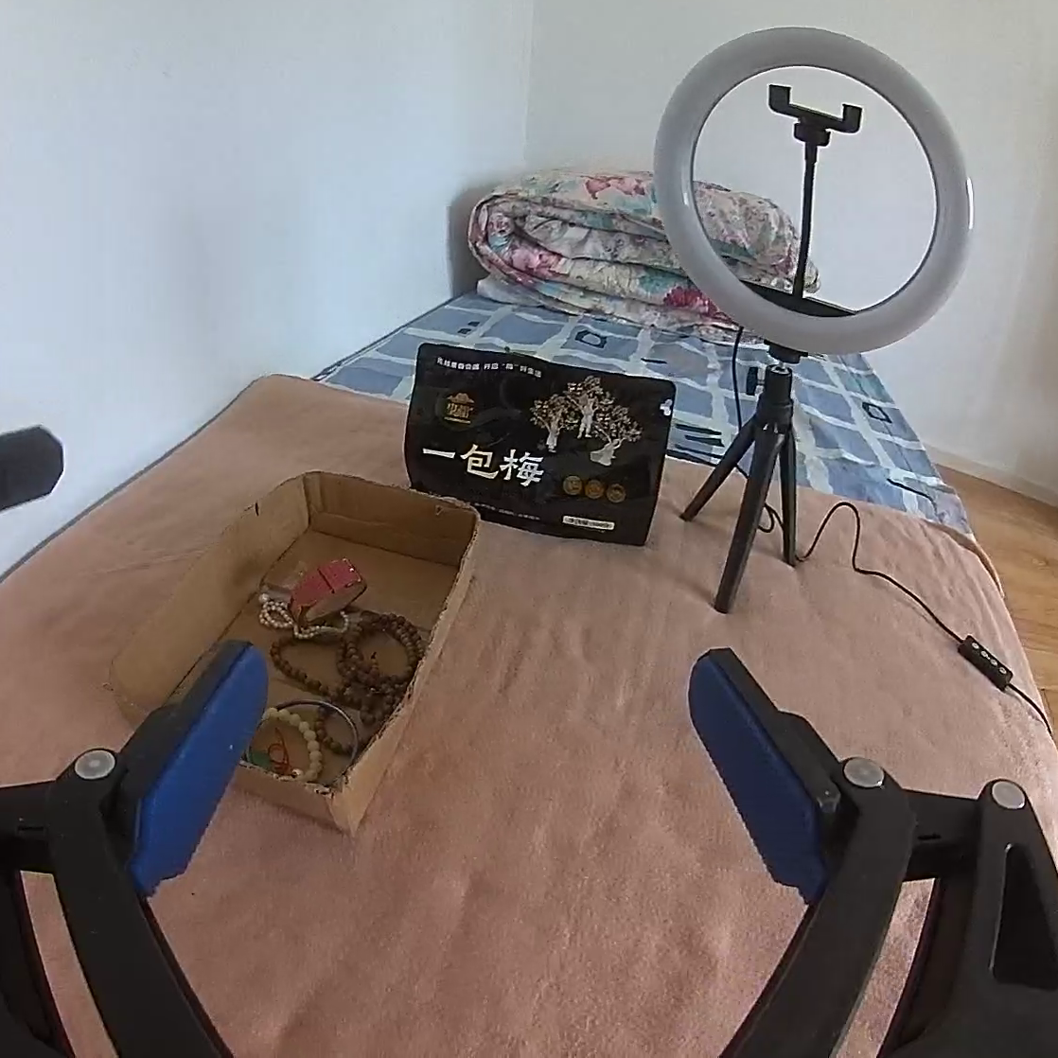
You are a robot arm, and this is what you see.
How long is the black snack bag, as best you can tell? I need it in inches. Approx. 9.4 inches.
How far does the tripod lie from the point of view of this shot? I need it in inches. Approx. 16.8 inches.
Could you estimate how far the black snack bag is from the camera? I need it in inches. Approx. 20.5 inches.
